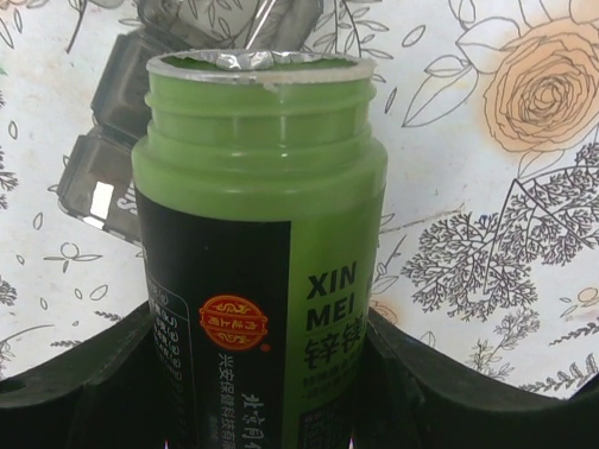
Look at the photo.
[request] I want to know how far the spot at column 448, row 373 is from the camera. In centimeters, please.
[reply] Around 8.3 centimeters.
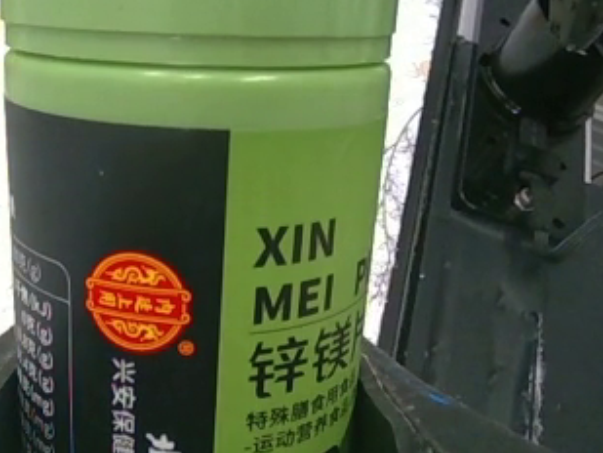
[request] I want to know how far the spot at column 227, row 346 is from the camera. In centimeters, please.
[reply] Around 8.5 centimeters.
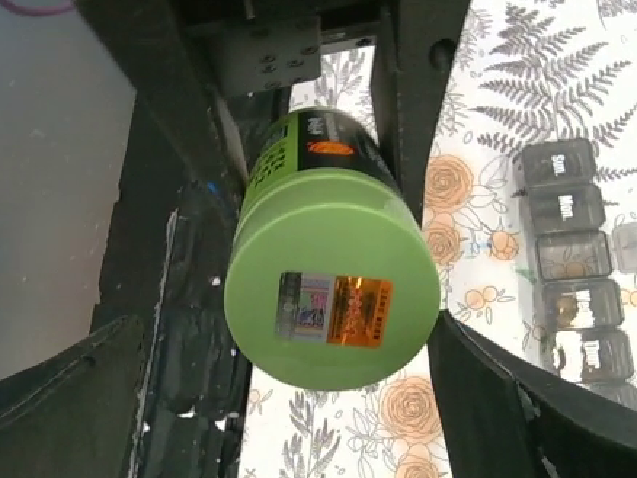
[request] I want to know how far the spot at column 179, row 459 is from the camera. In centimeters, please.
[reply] Around 37.9 centimeters.
